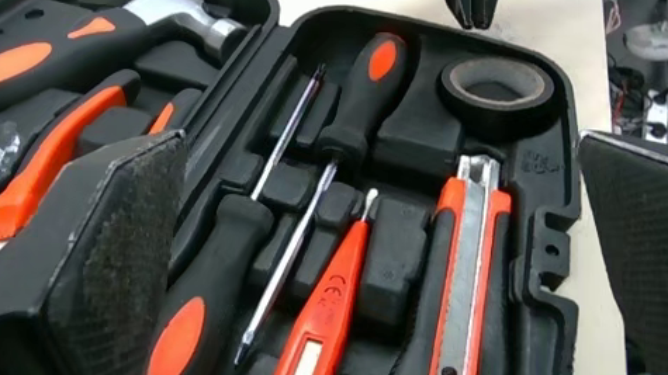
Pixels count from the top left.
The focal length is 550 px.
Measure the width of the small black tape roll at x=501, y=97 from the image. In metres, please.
about 0.050 metres
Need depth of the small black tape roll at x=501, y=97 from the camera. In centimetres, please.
about 26.3 centimetres
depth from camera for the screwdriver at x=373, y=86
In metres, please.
about 0.250 metres
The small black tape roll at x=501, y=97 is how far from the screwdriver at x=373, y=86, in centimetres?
about 6.3 centimetres
